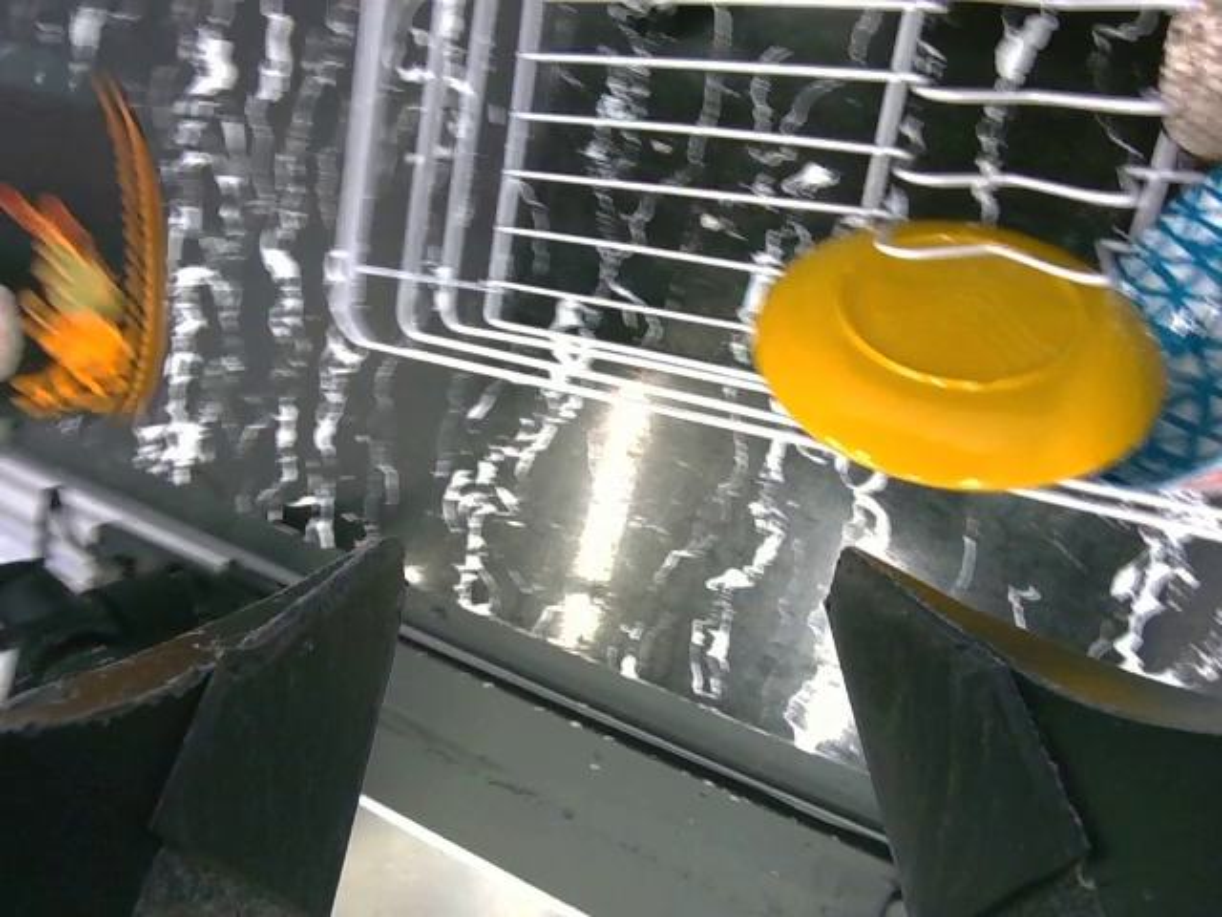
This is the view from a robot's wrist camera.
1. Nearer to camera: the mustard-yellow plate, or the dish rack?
the mustard-yellow plate
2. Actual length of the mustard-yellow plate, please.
0.141 m
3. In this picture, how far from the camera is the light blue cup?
0.284 m
